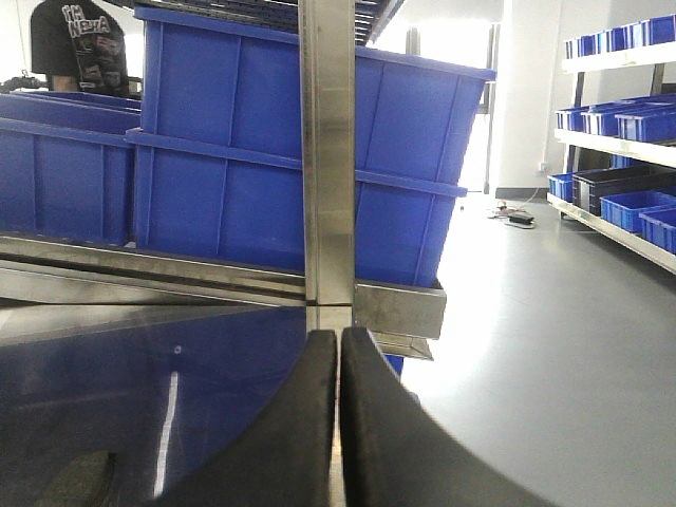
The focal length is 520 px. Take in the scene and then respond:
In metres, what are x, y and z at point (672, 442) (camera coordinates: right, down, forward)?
(1.055, 0.644, 1.651)

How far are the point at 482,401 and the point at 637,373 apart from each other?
68.0 cm

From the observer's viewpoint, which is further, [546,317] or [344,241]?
[546,317]

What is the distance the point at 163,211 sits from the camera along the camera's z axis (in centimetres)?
73.5

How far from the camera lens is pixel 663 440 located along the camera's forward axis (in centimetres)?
165.7

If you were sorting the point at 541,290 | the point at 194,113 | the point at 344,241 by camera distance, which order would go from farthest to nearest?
the point at 541,290 > the point at 194,113 > the point at 344,241

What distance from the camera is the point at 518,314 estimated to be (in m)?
2.59

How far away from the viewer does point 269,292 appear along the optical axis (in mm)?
712

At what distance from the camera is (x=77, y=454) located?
38.3cm

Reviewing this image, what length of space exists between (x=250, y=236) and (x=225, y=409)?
0.34 metres

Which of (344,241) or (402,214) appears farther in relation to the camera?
(402,214)

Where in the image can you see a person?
(79, 48)

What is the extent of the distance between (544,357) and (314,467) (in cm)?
232.8

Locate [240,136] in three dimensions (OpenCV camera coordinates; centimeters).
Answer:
(-13.0, -13.6, 70.3)

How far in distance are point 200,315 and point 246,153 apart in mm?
219

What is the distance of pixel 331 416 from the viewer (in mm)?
89

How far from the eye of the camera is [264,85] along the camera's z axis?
684 mm

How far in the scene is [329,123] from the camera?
60.6 centimetres
